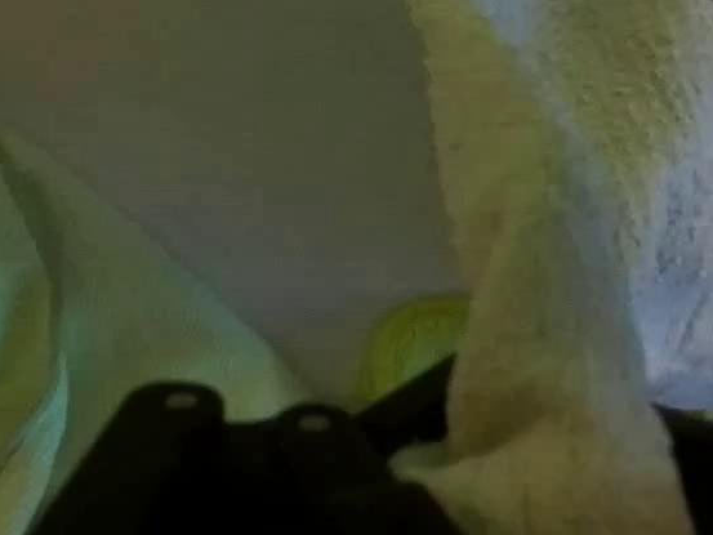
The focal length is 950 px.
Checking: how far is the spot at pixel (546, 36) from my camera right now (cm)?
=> Maybe 15 centimeters.
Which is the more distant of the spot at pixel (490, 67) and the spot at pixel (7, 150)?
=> The spot at pixel (7, 150) is farther.
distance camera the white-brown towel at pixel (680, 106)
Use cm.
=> Approximately 16 centimeters.
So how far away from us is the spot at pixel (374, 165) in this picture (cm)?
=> Roughly 29 centimeters from the viewpoint.
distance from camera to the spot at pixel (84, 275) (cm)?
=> Close to 30 centimeters.
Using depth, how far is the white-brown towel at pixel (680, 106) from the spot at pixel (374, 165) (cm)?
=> Roughly 14 centimeters in a straight line.
